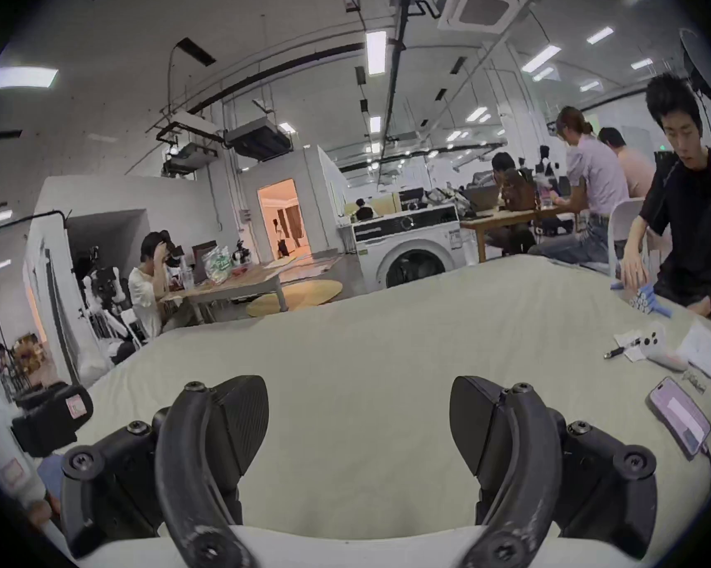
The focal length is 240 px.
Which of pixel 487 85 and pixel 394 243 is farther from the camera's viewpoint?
pixel 487 85

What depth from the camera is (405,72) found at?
16.318ft

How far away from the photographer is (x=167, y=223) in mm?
3948

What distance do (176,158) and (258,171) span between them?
2.32 m

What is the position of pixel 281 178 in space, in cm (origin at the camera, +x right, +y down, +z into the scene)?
(-201.0, -282.2, 570.0)

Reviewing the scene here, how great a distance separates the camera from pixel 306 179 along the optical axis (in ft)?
18.80

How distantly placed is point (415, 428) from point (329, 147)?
816.0 centimetres

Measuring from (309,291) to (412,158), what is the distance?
6.84 metres

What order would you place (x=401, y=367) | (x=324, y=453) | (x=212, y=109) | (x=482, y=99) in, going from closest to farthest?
1. (x=324, y=453)
2. (x=401, y=367)
3. (x=212, y=109)
4. (x=482, y=99)

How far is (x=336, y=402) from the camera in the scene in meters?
0.40

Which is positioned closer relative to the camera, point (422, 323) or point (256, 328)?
point (422, 323)

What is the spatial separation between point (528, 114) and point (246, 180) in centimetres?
783.4

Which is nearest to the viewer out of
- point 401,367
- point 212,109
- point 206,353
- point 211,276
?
point 401,367

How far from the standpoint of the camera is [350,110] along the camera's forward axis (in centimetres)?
627.7

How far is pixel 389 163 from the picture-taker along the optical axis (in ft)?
22.80

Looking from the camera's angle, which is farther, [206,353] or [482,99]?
[482,99]

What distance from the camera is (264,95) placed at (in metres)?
4.75

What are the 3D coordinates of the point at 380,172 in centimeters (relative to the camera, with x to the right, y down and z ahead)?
(81.7, -361.7, 705.0)

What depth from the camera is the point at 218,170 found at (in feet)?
16.50

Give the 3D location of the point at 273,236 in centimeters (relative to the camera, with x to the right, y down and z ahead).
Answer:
(-230.0, -131.8, 625.8)

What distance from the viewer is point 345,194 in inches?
286.74

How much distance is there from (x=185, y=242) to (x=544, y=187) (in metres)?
6.04

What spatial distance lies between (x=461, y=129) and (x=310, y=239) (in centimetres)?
628.3
